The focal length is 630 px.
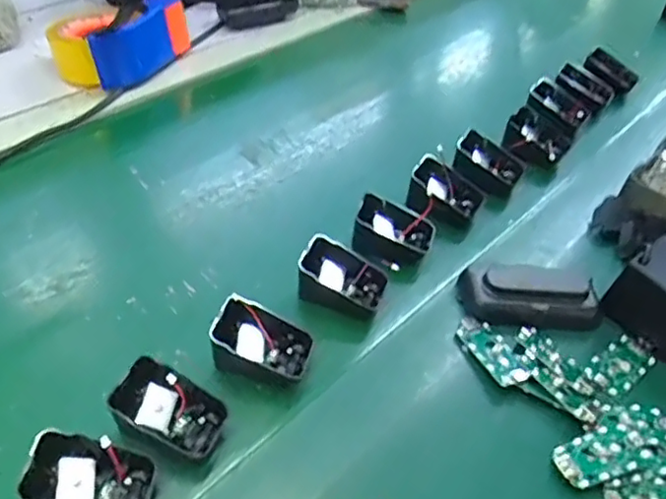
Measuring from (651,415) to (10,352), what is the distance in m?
0.455

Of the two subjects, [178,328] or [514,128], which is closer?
[178,328]

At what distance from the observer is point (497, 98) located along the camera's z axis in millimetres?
1030

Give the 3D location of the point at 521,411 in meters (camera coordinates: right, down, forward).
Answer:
(0.130, 0.112, 0.439)

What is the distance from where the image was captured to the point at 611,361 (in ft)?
1.577

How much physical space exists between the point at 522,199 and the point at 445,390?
0.861 feet

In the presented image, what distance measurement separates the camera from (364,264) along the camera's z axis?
1.662 ft

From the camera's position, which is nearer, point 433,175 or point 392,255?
point 392,255

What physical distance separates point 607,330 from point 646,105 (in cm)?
52.5

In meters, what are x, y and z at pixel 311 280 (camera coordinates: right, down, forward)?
(-0.016, 0.023, 0.482)

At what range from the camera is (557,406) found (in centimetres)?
43.9

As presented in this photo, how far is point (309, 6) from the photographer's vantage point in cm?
93.9

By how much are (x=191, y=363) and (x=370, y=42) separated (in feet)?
2.364

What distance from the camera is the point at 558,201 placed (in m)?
0.632

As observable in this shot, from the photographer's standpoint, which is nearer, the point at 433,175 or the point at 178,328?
the point at 178,328

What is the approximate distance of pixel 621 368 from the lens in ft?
1.569

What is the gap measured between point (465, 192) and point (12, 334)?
40.2 cm

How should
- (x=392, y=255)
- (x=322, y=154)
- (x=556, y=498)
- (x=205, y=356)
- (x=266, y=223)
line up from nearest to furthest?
1. (x=556, y=498)
2. (x=205, y=356)
3. (x=392, y=255)
4. (x=266, y=223)
5. (x=322, y=154)

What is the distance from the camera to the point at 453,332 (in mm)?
478

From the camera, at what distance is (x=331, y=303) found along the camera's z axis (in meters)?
0.488

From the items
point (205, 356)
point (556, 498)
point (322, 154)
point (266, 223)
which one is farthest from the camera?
point (322, 154)

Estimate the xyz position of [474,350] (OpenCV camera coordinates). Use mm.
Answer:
(104, 75, 467)

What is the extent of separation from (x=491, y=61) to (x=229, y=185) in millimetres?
560
